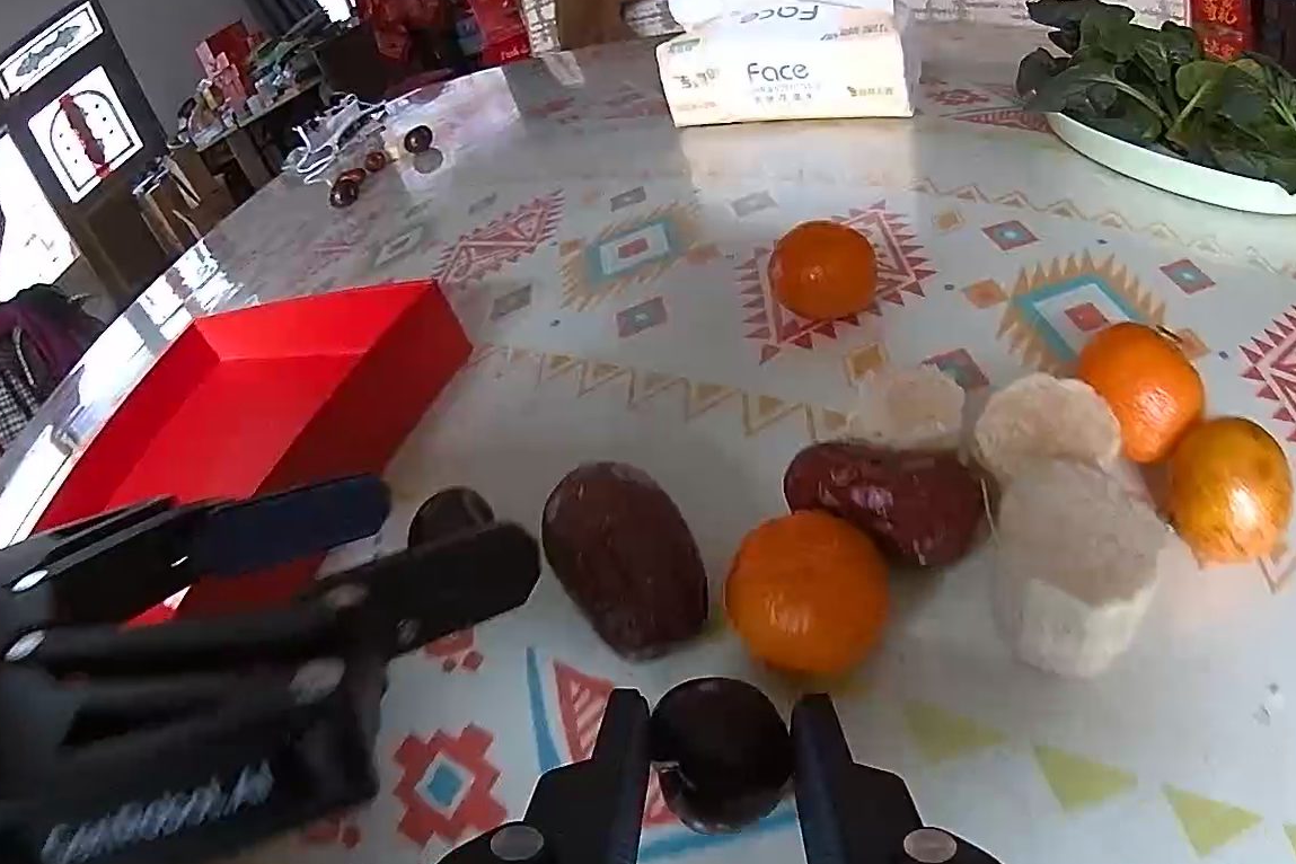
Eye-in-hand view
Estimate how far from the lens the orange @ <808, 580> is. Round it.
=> About 0.13 m
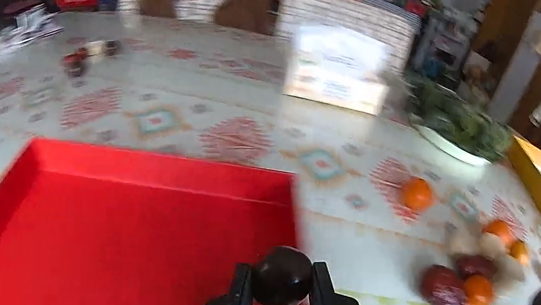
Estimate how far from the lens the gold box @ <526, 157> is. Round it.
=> About 0.44 m
